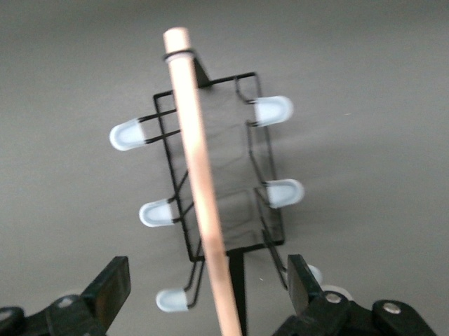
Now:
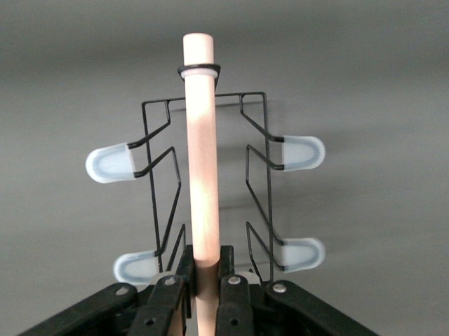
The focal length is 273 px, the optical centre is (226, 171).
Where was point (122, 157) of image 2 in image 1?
moved
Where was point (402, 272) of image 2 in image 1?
out of view
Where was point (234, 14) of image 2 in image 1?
out of view
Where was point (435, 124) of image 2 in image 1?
out of view
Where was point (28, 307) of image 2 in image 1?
[155, 268]
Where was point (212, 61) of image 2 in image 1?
moved
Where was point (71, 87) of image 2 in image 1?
[208, 19]
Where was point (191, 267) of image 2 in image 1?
on the gripper
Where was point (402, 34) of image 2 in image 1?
out of view
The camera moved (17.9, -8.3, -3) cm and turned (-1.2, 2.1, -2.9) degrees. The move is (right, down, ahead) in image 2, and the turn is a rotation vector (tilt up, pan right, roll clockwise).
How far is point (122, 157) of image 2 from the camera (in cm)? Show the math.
In image 1: it moved, so can't triangulate
Depth by eye ≈ 14.6 cm
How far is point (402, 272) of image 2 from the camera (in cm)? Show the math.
In image 1: out of view, so can't triangulate
Depth by eye ≈ 40.4 cm
